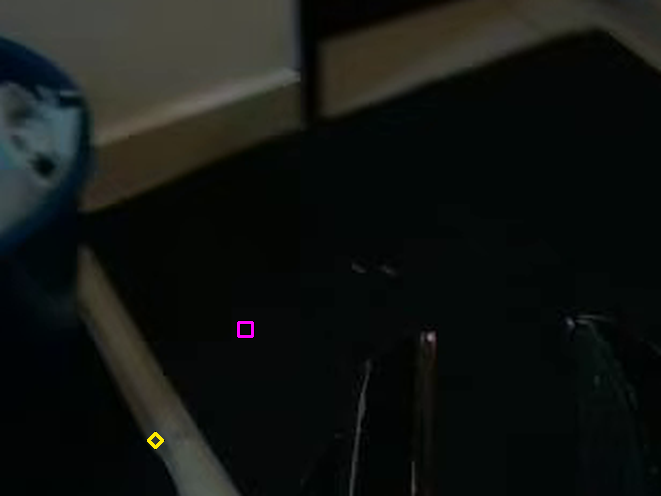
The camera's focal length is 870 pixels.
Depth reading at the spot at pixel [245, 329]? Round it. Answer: Approx. 0.99 m
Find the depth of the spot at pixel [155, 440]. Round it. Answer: Approx. 0.90 m
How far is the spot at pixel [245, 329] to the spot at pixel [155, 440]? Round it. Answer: Approx. 0.16 m
